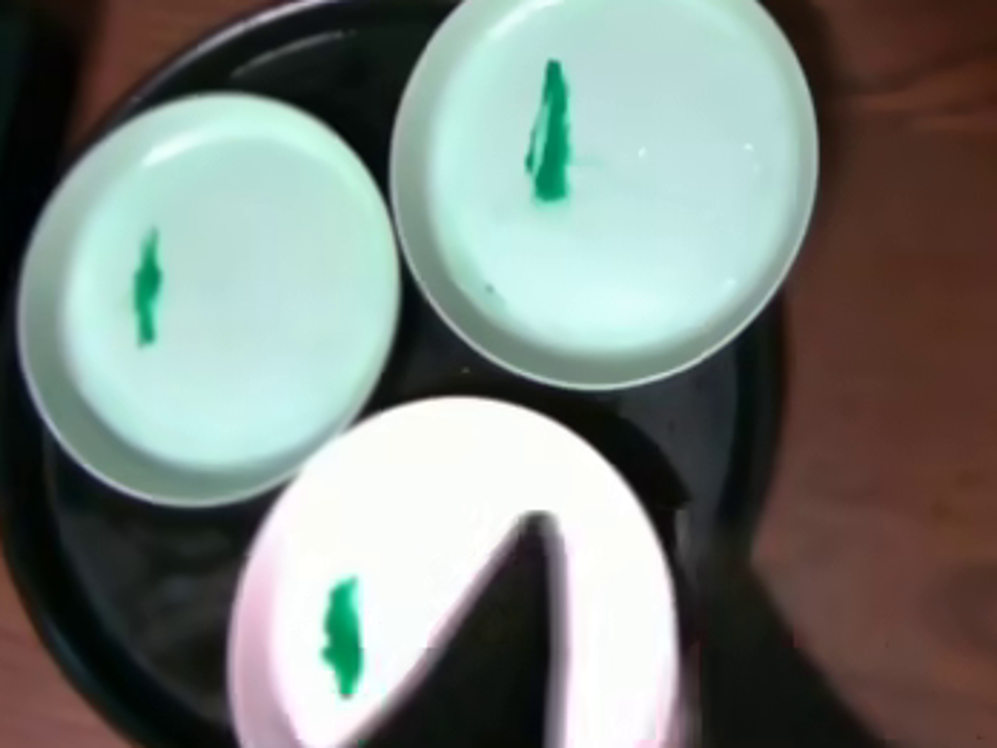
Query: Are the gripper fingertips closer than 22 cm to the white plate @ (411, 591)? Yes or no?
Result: No.
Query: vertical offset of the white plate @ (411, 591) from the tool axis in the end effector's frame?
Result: 22.7 cm down.
